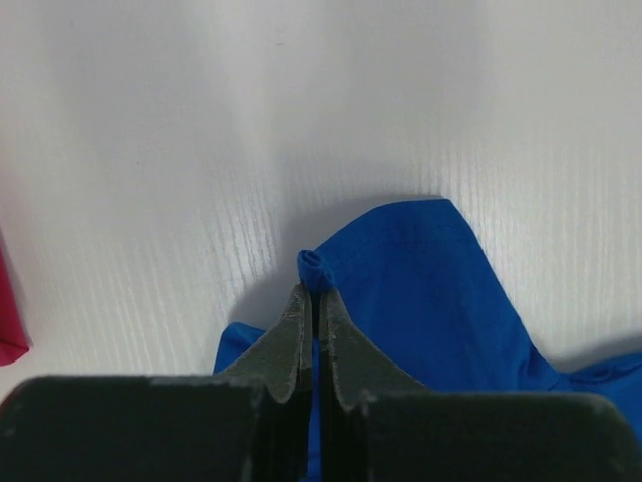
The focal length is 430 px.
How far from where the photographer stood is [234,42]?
0.187 m

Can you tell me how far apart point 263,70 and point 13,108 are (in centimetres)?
11.3

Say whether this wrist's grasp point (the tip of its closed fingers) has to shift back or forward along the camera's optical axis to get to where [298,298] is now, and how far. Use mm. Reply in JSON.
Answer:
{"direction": "back", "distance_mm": 23}

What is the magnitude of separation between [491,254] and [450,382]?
0.063 m

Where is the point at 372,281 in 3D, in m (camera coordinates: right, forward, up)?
(0.023, 0.195, -0.018)

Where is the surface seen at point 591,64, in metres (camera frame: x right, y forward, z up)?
(0.120, 0.191, 0.078)

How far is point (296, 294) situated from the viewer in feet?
0.435

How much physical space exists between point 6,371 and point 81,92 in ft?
0.472

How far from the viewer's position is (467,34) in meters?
0.188

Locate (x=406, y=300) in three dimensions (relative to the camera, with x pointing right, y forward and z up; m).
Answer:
(0.039, 0.197, -0.027)

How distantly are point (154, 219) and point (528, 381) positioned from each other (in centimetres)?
19.4

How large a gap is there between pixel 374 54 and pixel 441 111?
0.039 meters

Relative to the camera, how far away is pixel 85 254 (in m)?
0.205

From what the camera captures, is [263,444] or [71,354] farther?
[71,354]

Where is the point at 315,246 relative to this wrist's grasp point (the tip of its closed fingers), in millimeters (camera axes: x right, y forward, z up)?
(-1, 56, 16)

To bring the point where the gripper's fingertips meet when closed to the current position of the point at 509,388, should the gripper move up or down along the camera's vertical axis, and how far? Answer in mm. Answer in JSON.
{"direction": "down", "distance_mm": 52}

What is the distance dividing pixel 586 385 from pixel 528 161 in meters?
0.114

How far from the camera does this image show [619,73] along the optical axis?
0.630 feet

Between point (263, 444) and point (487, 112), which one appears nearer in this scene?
point (263, 444)

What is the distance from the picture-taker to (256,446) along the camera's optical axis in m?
0.032

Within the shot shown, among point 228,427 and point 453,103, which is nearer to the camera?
point 228,427

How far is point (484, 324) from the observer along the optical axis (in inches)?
7.85

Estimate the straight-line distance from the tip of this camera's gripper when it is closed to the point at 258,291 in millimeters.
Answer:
67

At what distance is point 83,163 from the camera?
0.197m

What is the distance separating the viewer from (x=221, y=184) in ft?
0.653
